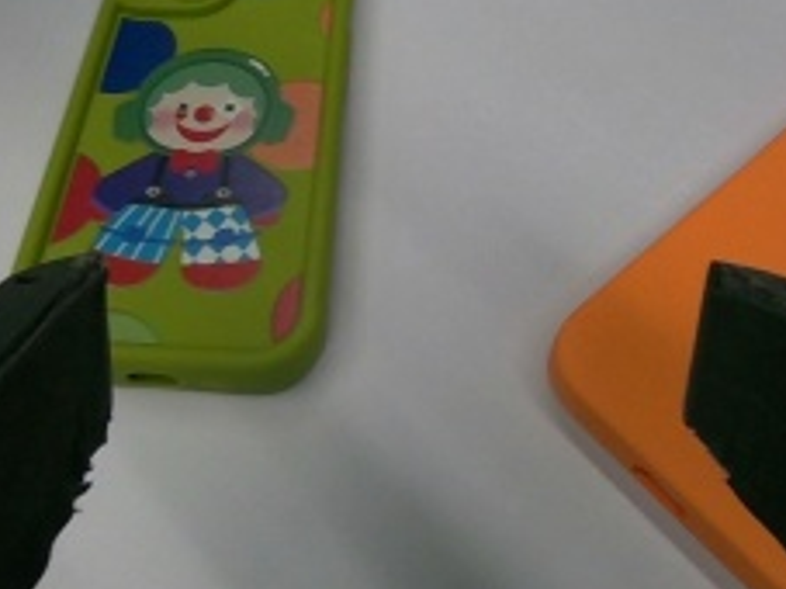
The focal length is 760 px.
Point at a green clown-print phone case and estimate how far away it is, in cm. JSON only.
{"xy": [195, 157], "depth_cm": 19.5}
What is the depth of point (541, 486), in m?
0.157
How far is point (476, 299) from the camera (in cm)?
18.0
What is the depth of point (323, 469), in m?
0.162
